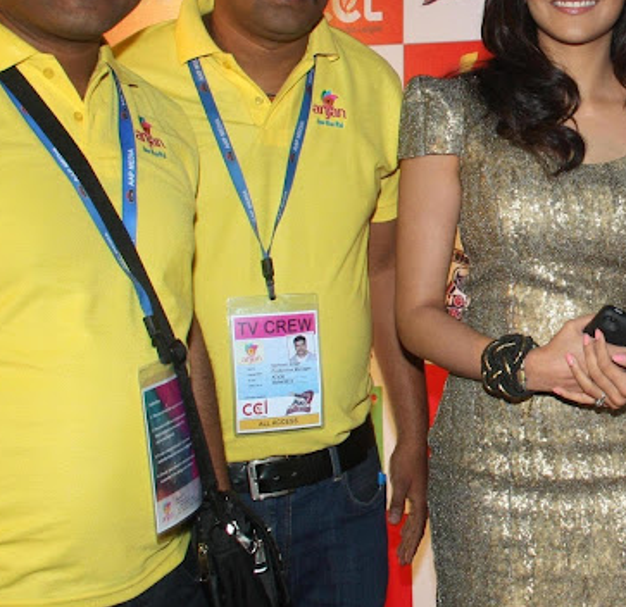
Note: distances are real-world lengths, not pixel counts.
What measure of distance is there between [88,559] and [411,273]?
739 mm

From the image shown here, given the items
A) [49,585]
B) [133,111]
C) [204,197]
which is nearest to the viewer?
[49,585]

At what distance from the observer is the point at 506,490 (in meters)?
1.79

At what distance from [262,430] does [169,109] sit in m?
0.59

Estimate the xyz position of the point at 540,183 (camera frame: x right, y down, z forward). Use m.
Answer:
(0.38, -0.20, 1.76)

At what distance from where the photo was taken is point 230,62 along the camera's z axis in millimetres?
1981

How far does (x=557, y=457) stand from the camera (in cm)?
176

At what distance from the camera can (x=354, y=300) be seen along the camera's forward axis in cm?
200

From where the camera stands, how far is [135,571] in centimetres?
141

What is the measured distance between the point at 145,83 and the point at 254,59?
1.32 ft

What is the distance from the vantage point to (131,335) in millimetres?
1399

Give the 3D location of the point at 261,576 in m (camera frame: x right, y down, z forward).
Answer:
(-0.07, 0.38, 1.52)

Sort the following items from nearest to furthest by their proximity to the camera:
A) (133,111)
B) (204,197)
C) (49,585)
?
1. (49,585)
2. (133,111)
3. (204,197)

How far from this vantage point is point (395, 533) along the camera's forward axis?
2.95 m

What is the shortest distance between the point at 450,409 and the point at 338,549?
35 centimetres

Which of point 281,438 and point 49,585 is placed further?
point 281,438

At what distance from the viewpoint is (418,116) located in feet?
6.02

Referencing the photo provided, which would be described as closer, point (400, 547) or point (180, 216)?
point (180, 216)

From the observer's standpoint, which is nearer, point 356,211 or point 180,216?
point 180,216

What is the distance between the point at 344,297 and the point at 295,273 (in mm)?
106

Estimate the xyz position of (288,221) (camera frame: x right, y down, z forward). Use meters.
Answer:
(-0.04, -0.15, 1.93)

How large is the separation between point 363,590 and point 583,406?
0.58 m

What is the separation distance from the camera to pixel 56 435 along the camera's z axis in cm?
134
